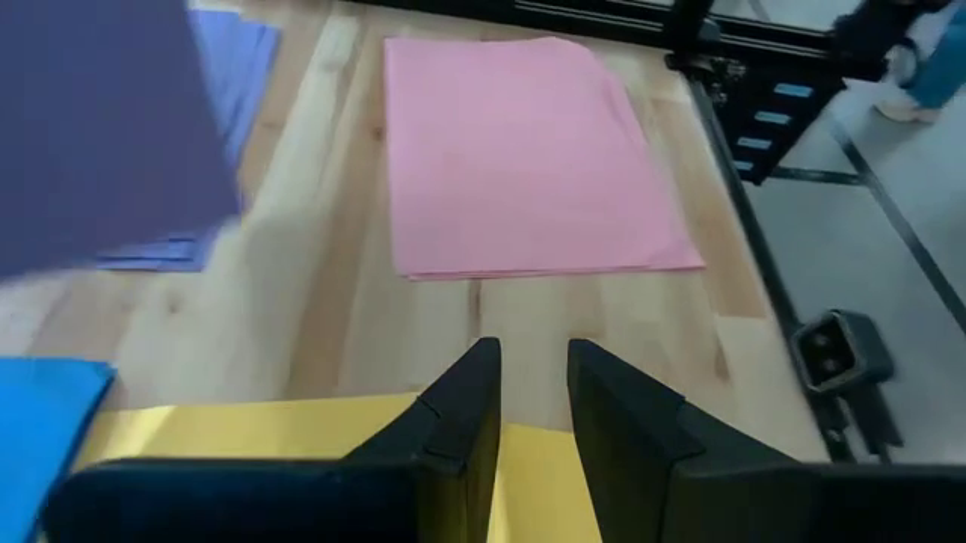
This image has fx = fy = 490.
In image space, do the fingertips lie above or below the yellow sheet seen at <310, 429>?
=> above
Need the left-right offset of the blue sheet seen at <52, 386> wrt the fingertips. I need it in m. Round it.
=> left by 0.25 metres
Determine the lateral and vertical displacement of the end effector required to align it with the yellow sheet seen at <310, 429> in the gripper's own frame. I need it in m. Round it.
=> left by 0.11 metres, then down by 0.12 metres
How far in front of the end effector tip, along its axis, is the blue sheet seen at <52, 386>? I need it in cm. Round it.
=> 13 centimetres
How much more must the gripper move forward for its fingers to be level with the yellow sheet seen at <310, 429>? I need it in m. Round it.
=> 0.14 metres
